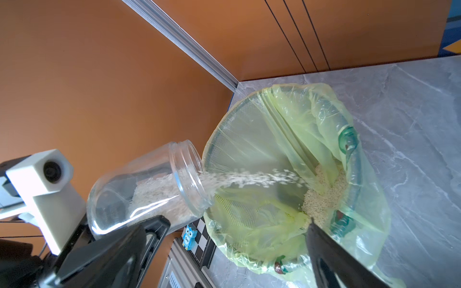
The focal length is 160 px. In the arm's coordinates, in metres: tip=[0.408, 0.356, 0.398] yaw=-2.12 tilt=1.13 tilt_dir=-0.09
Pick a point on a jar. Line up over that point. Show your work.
Jar: at (156, 186)
Spot straight below the gripper: (349, 233)
Offset right in the image ~ -0.084 m
Offset up in the image ~ 0.036 m
Image right, in the arm's axes = (cos(yaw), sin(yaw)) = (cos(-2.12), sin(-2.12)) = (-0.522, -0.853)
Image up, in the arm's axes = (-sin(yaw), cos(yaw)) = (0.853, -0.522)
Move = offset right * image right + offset up * image up = -0.084 * (-0.522, -0.853) + 0.036 * (0.853, -0.522) = (0.075, 0.053) m
Target = tip + move = (0.408, 0.356) + (0.075, 0.053) = (0.483, 0.409) m
Length of the move = sqrt(0.075**2 + 0.053**2) = 0.092 m
Lined up to begin with (within 0.02 m)? 0.092 >= 0.02, so no
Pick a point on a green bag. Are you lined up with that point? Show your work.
Green bag: at (287, 128)
Spot straight below the gripper: (349, 233)
Offset right in the image ~ -0.016 m
Offset up in the image ~ 0.155 m
Image right, in the arm's axes = (cos(yaw), sin(yaw)) = (cos(-2.12), sin(-2.12)) = (-0.522, -0.853)
Image up, in the arm's axes = (-sin(yaw), cos(yaw)) = (0.853, -0.522)
Move = offset right * image right + offset up * image up = -0.016 * (-0.522, -0.853) + 0.155 * (0.853, -0.522) = (0.141, -0.067) m
Target = tip + move = (0.408, 0.356) + (0.141, -0.067) = (0.549, 0.289) m
Length of the move = sqrt(0.141**2 + (-0.067)**2) = 0.156 m
Lined up (within 0.02 m)? 0.156 >= 0.02, so no
